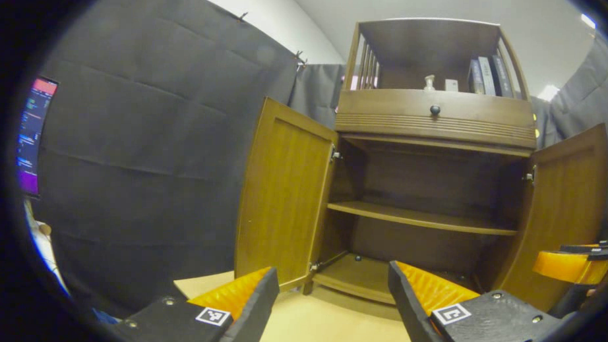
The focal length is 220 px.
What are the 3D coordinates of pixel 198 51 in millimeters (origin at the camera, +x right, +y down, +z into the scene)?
(-626, -737, 891)

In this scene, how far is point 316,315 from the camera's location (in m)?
0.529

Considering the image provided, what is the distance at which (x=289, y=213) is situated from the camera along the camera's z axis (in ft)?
1.682

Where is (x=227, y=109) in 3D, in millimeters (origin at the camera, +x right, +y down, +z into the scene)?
(-433, -382, 1073)

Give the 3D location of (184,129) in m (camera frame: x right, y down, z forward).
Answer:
(-0.603, -0.222, 0.908)

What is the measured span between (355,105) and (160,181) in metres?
0.926

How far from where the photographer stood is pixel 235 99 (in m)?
1.103

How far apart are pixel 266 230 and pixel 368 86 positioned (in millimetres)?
776

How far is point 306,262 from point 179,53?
1.256m

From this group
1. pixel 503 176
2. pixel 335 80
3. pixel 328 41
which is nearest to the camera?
pixel 503 176

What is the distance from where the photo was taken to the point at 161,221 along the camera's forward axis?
837 mm

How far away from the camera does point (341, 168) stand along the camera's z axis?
0.682 m

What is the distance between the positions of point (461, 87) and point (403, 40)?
1.199ft

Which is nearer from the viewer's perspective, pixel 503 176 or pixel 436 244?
pixel 503 176

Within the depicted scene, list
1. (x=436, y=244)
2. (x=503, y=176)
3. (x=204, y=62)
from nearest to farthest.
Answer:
(x=503, y=176) < (x=436, y=244) < (x=204, y=62)

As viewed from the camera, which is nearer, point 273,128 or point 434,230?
point 273,128

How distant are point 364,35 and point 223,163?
1.017 m

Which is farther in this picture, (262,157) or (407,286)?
(262,157)

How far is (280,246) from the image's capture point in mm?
501

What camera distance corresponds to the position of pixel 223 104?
1052mm

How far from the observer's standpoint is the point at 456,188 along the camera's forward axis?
2.277 ft

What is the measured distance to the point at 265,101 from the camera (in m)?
0.396

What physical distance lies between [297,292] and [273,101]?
0.728m
